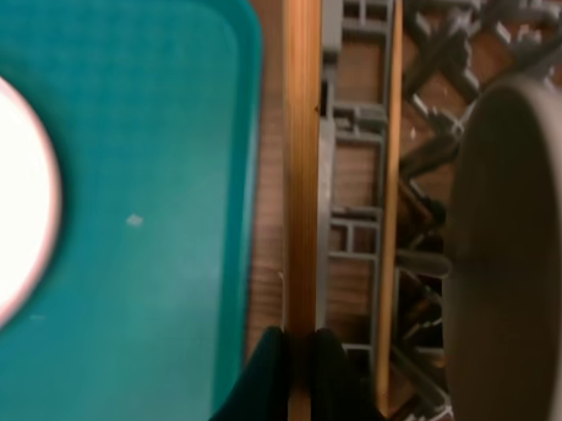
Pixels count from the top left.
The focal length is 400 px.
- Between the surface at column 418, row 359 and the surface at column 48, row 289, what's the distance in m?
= 0.220
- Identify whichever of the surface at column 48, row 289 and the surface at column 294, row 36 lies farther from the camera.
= surface at column 48, row 289
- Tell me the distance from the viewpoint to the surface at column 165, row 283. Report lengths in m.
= 0.242
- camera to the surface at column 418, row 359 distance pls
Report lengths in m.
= 0.223
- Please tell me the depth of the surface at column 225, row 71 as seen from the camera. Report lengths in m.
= 0.250
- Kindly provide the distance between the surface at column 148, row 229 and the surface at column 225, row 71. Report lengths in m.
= 0.109
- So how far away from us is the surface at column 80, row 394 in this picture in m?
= 0.237
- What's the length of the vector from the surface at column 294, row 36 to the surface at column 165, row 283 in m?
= 0.198
